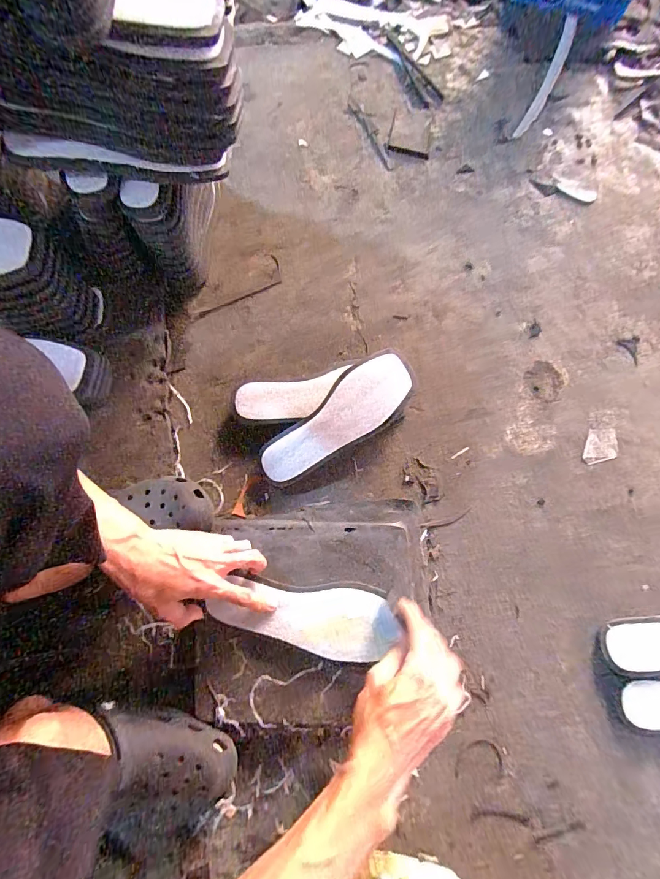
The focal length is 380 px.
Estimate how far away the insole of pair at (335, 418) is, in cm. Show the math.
Edge pixels: (273, 483), (403, 362)
True size ≈ 25.4 cm
Size in pixels = sqrt((403 - 273)^2 + (483 - 362)^2) = 178 px
Depth = focal length * true size / size in pixels = 380 * 25.4 / 178 = 54.2 cm
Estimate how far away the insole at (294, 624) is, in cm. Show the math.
Edge pixels: (206, 611), (401, 630)
True size ≈ 24.5 cm
Size in pixels = sqrt((401 - 206)^2 + (630 - 611)^2) = 196 px
Depth = focal length * true size / size in pixels = 380 * 24.5 / 196 = 47.5 cm
